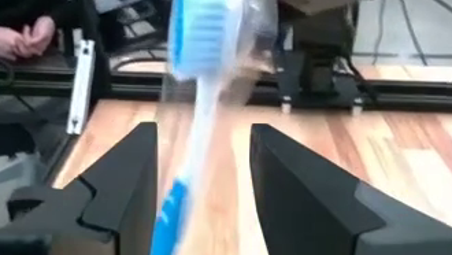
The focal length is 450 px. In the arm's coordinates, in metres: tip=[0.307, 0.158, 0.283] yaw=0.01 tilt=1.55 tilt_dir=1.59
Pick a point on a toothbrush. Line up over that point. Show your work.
Toothbrush: at (203, 10)
Going straight down, the gripper lands at: (205, 141)
Offset right in the image ≈ 0.000 m
Offset up in the image ≈ 0.004 m
Image right, in the arm's axes = (cos(yaw), sin(yaw)) = (cos(0.01), sin(0.01)) = (1.000, 0.010)
Image up, in the arm's axes = (-sin(yaw), cos(yaw)) = (-0.010, 1.000)
Move = offset right * image right + offset up * image up = 0.000 * (1.000, 0.010) + 0.004 * (-0.010, 1.000) = (0.000, 0.004) m
Goal = tip + move = (0.307, 0.158) + (0.000, 0.004) = (0.307, 0.162) m
Distance to move = sqrt(0.000^2 + 0.004^2) = 0.004 m
Lined up before the move (within 0.02 m)? 0.004 < 0.02, so yes
